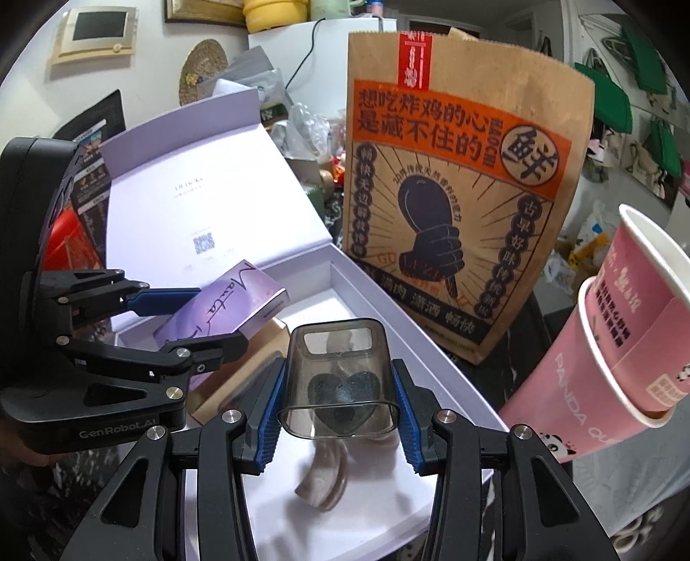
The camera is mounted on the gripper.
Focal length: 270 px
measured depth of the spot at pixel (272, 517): 5 inches.
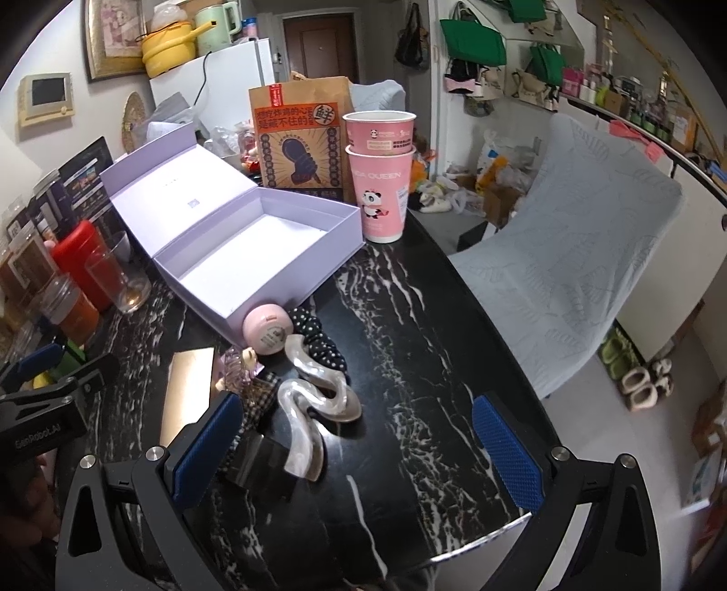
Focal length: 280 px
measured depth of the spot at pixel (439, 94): 57 inches.
